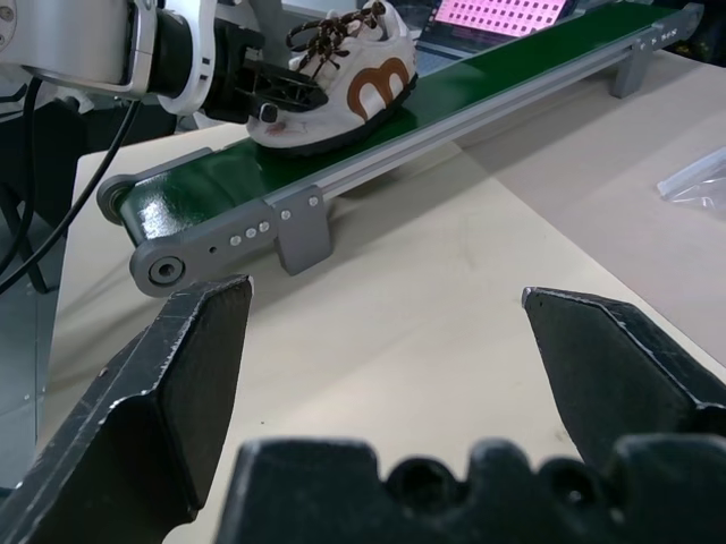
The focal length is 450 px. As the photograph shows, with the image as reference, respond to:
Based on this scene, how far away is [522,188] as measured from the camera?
0.397 m

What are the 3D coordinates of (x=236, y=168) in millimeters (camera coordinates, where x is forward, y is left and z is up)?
(330, 89, 75)

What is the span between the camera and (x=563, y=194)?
0.386 meters

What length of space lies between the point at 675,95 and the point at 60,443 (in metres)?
0.622

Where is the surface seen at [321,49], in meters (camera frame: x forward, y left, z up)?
(0.312, 0.024, 0.154)

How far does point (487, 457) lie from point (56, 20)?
27.3cm

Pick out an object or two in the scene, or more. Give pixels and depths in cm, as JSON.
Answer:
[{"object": "shoe", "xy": [340, 79], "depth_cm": 32.0}]

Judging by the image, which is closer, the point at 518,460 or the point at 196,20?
the point at 518,460

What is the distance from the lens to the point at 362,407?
0.833ft

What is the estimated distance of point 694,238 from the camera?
1.085 feet

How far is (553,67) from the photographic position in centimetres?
42.1

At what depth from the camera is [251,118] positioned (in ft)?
1.008

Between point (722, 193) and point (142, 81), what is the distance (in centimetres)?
42.7

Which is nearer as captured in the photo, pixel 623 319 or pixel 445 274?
pixel 623 319

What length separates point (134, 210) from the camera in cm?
30.6

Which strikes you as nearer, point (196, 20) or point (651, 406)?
point (651, 406)

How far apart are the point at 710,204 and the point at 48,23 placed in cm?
45.5

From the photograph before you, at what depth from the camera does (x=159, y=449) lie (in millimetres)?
61
